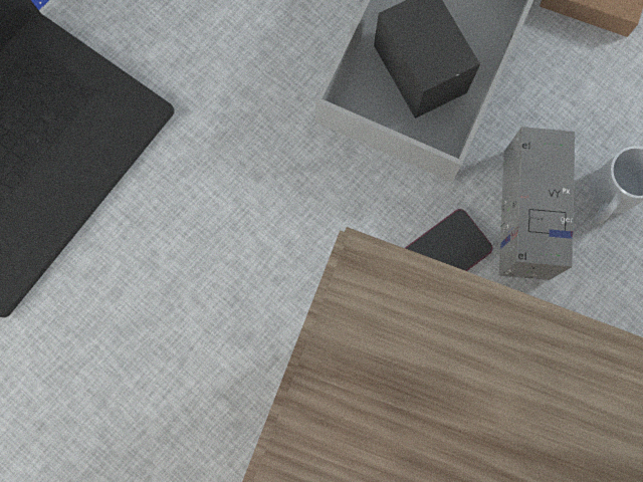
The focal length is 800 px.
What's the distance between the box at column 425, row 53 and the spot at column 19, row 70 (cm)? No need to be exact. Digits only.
54
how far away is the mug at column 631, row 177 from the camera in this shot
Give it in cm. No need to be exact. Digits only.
105
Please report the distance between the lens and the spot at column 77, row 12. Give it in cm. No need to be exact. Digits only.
110
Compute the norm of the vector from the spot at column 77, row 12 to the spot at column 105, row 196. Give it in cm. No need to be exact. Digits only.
27
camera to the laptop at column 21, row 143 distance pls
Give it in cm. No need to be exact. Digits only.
105
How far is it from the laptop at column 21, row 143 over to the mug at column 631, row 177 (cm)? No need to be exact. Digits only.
81
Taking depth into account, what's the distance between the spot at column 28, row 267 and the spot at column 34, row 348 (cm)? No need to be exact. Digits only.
10
